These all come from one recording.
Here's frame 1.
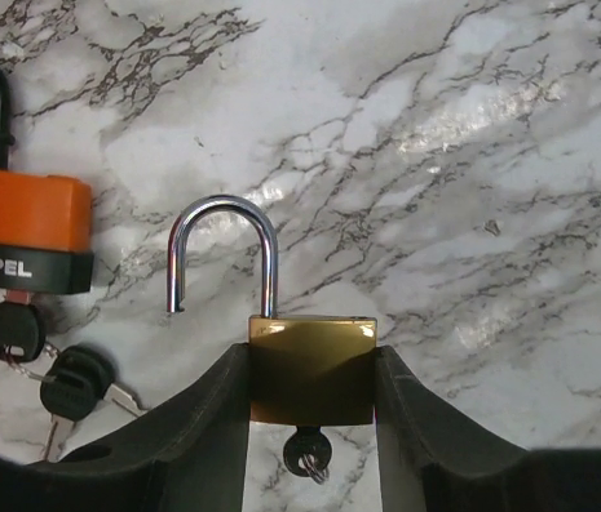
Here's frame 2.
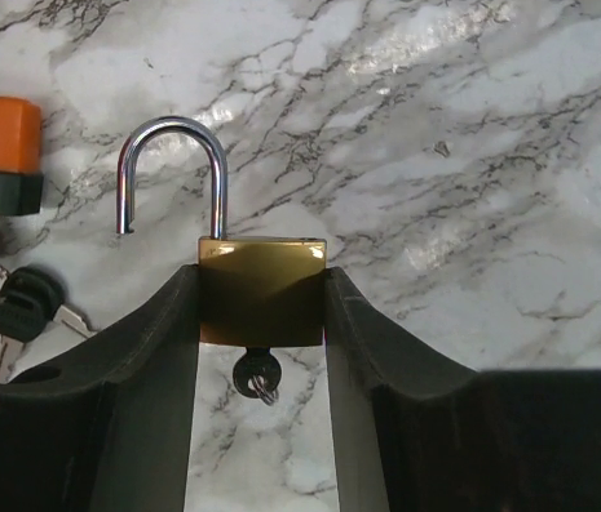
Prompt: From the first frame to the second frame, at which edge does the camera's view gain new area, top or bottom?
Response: bottom

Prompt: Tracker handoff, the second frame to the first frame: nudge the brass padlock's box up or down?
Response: down

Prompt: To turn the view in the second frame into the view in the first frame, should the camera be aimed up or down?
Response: up

